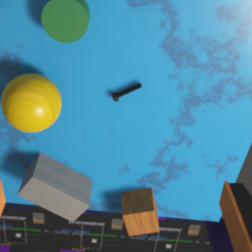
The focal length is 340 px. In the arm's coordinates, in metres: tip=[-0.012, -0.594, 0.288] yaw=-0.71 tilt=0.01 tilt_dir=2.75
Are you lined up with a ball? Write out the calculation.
Ball: at (31, 102)
Going straight down, the gripper lands at: (117, 37)
Error right in the image ≈ -0.071 m
Error up in the image ≈ -0.040 m
Image right, in the arm's axes = (cos(yaw), sin(yaw)) = (cos(-0.71), sin(-0.71)) = (0.758, -0.652)
Image up, in the arm's axes = (-sin(yaw), cos(yaw)) = (0.652, 0.758)
Move = error right × image right + error up × image up = -0.071 × (0.758, -0.652) + (-0.040) × (0.652, 0.758) = (-0.080, 0.016) m
New position = tip + move = (-0.012, -0.594) + (-0.080, 0.016) = (-0.092, -0.578) m
Length of the move = √((-0.080)² + 0.016²) = 0.082 m
Lined up (within 0.02 m)? 0.082 ≥ 0.02, so no
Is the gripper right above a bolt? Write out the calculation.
Bolt: at (125, 92)
Going straight down, the gripper lands at: (117, 37)
Error right in the image ≈ 0.009 m
Error up in the image ≈ -0.052 m
Image right, in the arm's axes = (cos(yaw), sin(yaw)) = (cos(-0.71), sin(-0.71)) = (0.758, -0.652)
Image up, in the arm's axes = (-sin(yaw), cos(yaw)) = (0.652, 0.758)
Move = error right × image right + error up × image up = 0.009 × (0.758, -0.652) + (-0.052) × (0.652, 0.758) = (-0.027, -0.045) m
New position = tip + move = (-0.012, -0.594) + (-0.027, -0.045) = (-0.039, -0.639) m
Length of the move = √((-0.027)² + (-0.045)²) = 0.052 m
Lined up (within 0.02 m)? 0.052 ≥ 0.02, so no
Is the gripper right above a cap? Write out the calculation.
Cap: at (66, 17)
Going straight down, the gripper lands at: (117, 37)
Error right in the image ≈ -0.042 m
Error up in the image ≈ 0.024 m
Image right, in the arm's axes = (cos(yaw), sin(yaw)) = (cos(-0.71), sin(-0.71)) = (0.758, -0.652)
Image up, in the arm's axes = (-sin(yaw), cos(yaw)) = (0.652, 0.758)
Move = error right × image right + error up × image up = -0.042 × (0.758, -0.652) + 0.024 × (0.652, 0.758) = (-0.016, 0.046) m
New position = tip + move = (-0.012, -0.594) + (-0.016, 0.046) = (-0.028, -0.548) m
Length of the move = √((-0.016)² + 0.046²) = 0.049 m
Lined up (within 0.02 m)? 0.049 ≥ 0.02, so no
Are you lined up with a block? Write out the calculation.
Block: at (56, 187)
Going straight down, the gripper lands at: (117, 37)
Error right in the image ≈ -0.061 m
Error up in the image ≈ -0.150 m
Image right, in the arm's axes = (cos(yaw), sin(yaw)) = (cos(-0.71), sin(-0.71)) = (0.758, -0.652)
Image up, in the arm's axes = (-sin(yaw), cos(yaw)) = (0.652, 0.758)
Move = error right × image right + error up × image up = -0.061 × (0.758, -0.652) + (-0.150) × (0.652, 0.758) = (-0.144, -0.074) m
New position = tip + move = (-0.012, -0.594) + (-0.144, -0.074) = (-0.156, -0.668) m
Length of the move = √((-0.144)² + (-0.074)²) = 0.162 m
Lined up (within 0.02 m)? 0.162 ≥ 0.02, so no
